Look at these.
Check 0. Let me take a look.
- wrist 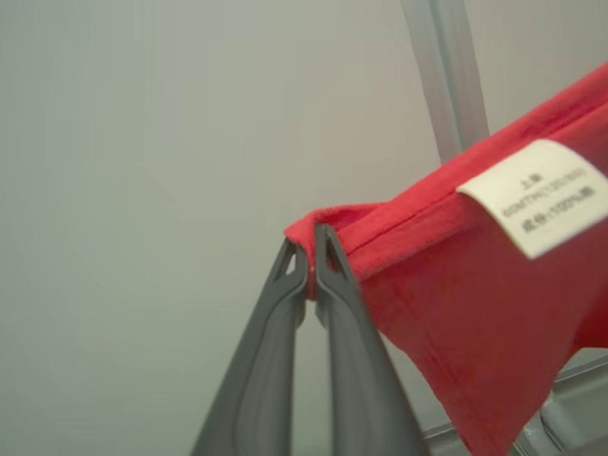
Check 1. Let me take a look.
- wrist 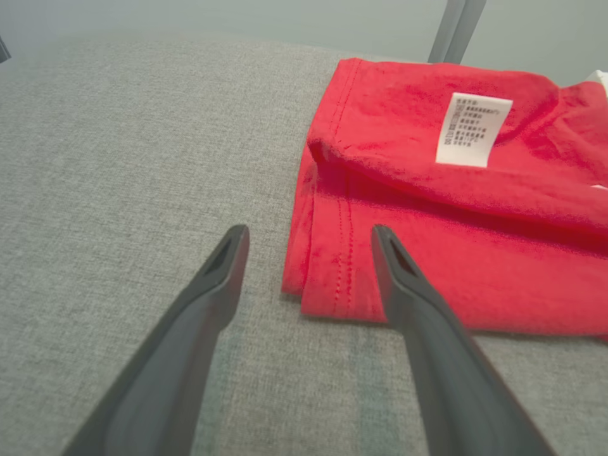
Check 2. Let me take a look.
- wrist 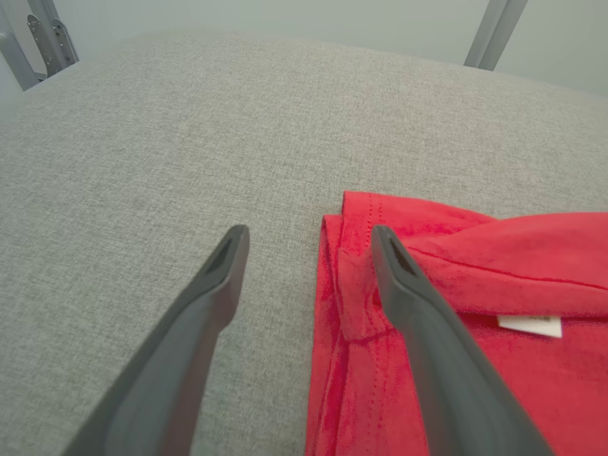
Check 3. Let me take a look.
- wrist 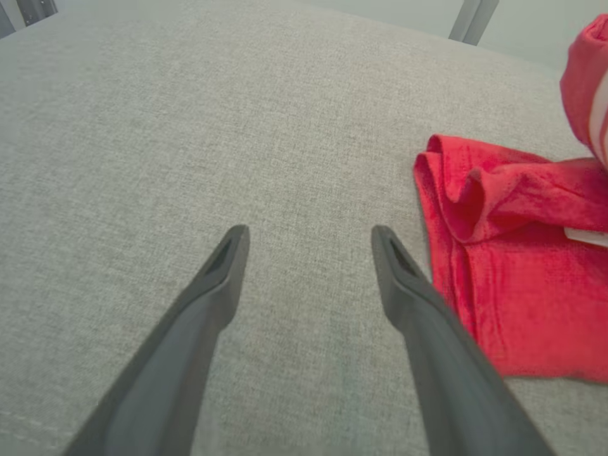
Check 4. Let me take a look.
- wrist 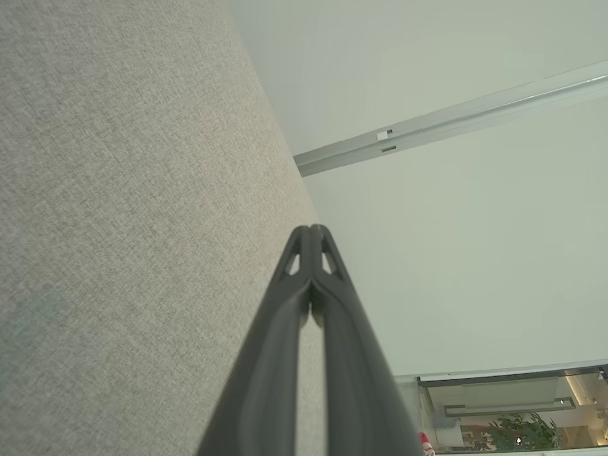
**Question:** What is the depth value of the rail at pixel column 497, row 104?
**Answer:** 63.5 cm.

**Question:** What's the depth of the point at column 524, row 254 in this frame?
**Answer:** 83.1 cm.

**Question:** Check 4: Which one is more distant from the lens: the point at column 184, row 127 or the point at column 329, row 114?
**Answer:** The point at column 329, row 114.

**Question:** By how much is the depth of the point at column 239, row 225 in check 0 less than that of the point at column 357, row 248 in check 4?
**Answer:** 54.5 cm.

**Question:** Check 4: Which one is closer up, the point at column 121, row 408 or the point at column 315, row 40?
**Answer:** The point at column 121, row 408.

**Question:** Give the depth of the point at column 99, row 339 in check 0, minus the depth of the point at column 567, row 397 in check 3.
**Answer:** 30.8 cm.

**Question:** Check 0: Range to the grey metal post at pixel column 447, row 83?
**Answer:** 35.8 cm.

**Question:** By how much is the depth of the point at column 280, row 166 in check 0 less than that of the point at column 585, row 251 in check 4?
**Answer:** 41.5 cm.

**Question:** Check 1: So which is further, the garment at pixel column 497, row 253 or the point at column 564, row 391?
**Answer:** The garment at pixel column 497, row 253.

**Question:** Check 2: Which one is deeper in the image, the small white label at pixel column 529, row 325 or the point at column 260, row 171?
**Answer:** The point at column 260, row 171.

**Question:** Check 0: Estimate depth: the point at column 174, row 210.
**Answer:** 38.9 cm.

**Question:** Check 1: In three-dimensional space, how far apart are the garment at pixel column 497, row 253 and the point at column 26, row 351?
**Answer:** 19.0 cm.

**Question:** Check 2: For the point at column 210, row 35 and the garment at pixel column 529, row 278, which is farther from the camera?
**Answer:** The point at column 210, row 35.

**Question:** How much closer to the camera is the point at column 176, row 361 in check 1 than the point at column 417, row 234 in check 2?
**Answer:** 10.0 cm.

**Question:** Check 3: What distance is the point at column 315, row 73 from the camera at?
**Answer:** 24.1 cm.

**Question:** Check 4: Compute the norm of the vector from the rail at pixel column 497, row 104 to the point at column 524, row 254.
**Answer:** 43.0 cm.

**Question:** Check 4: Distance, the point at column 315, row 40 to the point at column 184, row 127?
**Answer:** 52.7 cm.

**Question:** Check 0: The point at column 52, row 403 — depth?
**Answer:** 47.5 cm.

